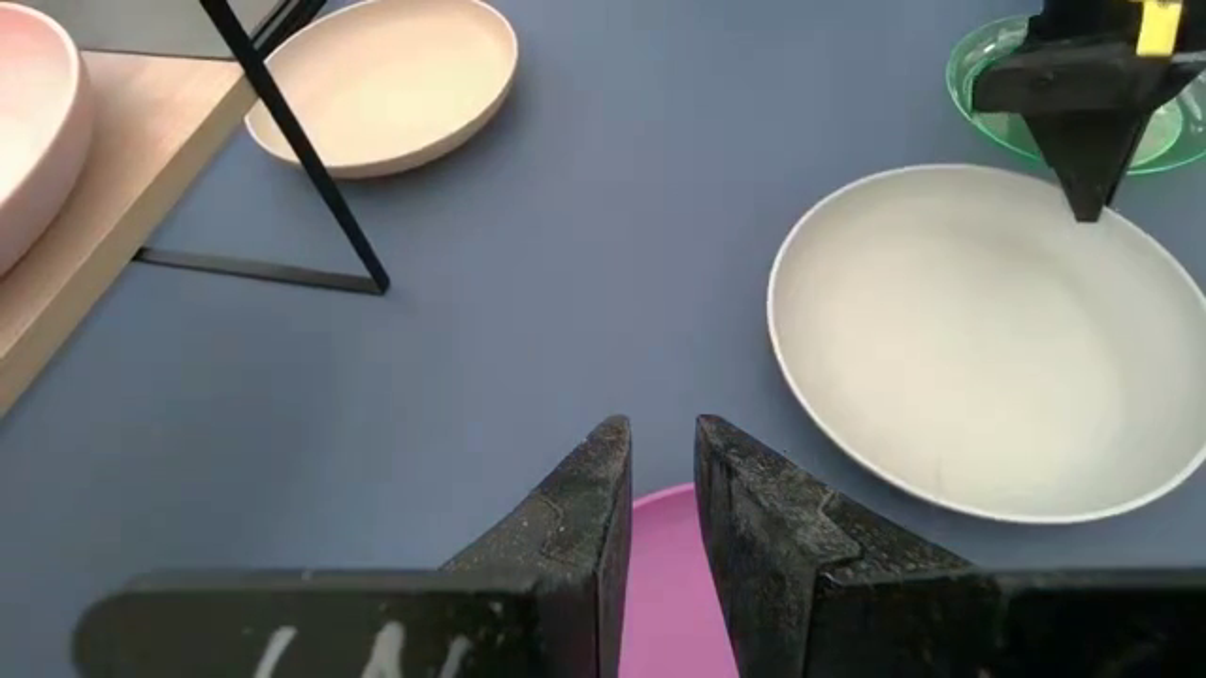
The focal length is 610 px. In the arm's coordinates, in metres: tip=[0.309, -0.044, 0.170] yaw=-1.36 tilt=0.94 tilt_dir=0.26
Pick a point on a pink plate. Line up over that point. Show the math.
Pink plate: pixel (675, 639)
Going straight down, the gripper lands at: (658, 623)
Error right in the image ≈ 0.007 m
Error up in the image ≈ -0.007 m
Image right, in the arm's axes = (cos(yaw), sin(yaw)) = (cos(-1.36), sin(-1.36)) = (0.209, -0.978)
Image up, in the arm's axes = (-sin(yaw), cos(yaw)) = (0.978, 0.209)
Move = error right × image right + error up × image up = 0.007 × (0.209, -0.978) + (-0.007) × (0.978, 0.209) = (-0.005, -0.008) m
Target = tip + move = (0.309, -0.044) + (-0.005, -0.008) = (0.304, -0.052) m
Distance to move = √((-0.005)² + (-0.008)²) = 0.009 m
Already lined up (within 0.02 m)? 0.009 < 0.02, so yes
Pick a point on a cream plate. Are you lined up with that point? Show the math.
Cream plate: pixel (990, 322)
Going straight down, the gripper lands at: (658, 623)
Error right in the image ≈ 0.175 m
Error up in the image ≈ 0.138 m
Image right, in the arm's axes = (cos(yaw), sin(yaw)) = (cos(-1.36), sin(-1.36)) = (0.209, -0.978)
Image up, in the arm's axes = (-sin(yaw), cos(yaw)) = (0.978, 0.209)
Move = error right × image right + error up × image up = 0.175 × (0.209, -0.978) + 0.138 × (0.978, 0.209) = (0.172, -0.142) m
Target = tip + move = (0.309, -0.044) + (0.172, -0.142) = (0.481, -0.186) m
Distance to move = √(0.172² + (-0.142)²) = 0.223 m
Lined up (within 0.02 m)? 0.223 ≥ 0.02, so no
